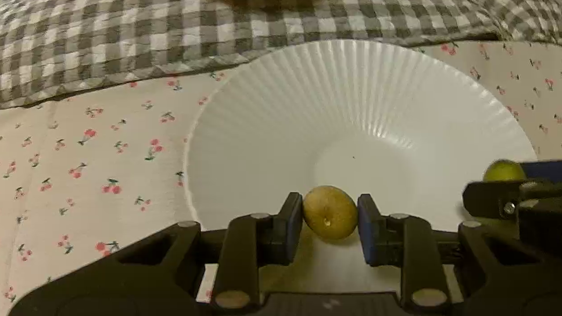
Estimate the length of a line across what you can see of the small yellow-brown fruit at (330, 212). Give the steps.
Real span ≈ 2.8 cm
Opposite edges: (327, 185), (334, 244)
Span in pixels = √((334 - 327)² + (244 - 185)²) = 59 px
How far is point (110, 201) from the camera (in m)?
0.186
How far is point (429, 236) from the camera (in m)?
0.090
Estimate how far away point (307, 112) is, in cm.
23.7
